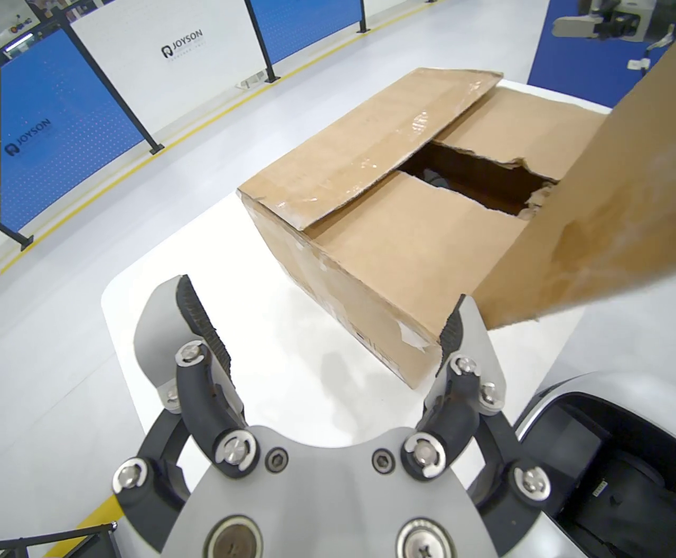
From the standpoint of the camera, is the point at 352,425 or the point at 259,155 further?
the point at 259,155

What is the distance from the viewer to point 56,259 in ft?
5.68

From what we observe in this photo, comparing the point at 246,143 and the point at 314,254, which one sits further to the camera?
the point at 246,143

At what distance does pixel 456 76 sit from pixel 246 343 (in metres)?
0.43

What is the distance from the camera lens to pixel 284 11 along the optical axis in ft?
7.57

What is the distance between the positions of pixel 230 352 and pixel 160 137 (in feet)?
9.17

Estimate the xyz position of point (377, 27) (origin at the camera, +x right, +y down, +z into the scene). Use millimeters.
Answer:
(598, -3103, 2882)

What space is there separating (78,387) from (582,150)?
6.075 ft

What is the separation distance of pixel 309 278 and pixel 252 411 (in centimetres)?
17.6

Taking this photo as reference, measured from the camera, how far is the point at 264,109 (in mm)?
2232

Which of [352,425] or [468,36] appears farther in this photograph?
[468,36]

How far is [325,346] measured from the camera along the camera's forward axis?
32.6cm

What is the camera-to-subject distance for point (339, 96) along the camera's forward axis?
2083 mm

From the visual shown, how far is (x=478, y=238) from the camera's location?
180 mm

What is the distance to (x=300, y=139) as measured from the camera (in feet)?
6.06

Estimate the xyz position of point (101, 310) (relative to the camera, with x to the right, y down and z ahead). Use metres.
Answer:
(-1.299, 0.158, 1.385)

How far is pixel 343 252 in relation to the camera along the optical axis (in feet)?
0.64
